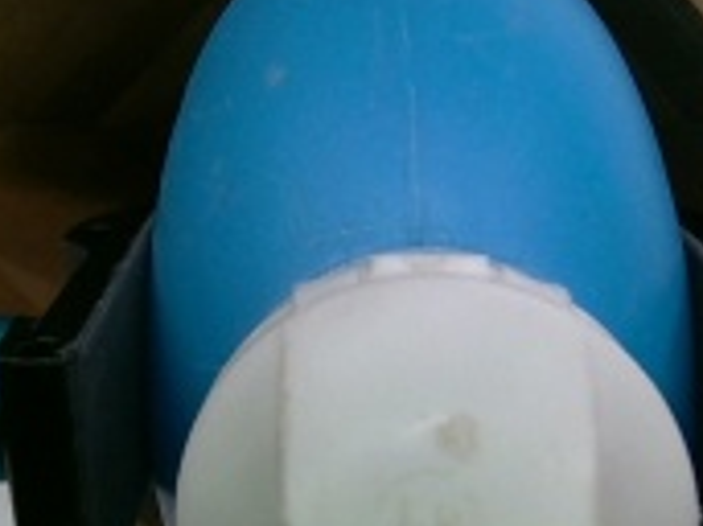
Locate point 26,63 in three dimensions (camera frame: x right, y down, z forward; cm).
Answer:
(-6.1, -3.7, 16.4)

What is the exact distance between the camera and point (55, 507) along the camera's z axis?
0.255ft

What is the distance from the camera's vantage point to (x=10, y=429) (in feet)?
0.25

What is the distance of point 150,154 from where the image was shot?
263 millimetres

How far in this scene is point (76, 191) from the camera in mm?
192

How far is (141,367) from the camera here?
3.66 inches

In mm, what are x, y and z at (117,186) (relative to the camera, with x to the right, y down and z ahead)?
(-59, -19, 221)

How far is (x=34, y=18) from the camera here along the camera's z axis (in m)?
0.15

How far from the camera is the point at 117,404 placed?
0.279 feet

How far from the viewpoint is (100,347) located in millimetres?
81

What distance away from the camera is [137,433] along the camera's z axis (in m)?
0.09
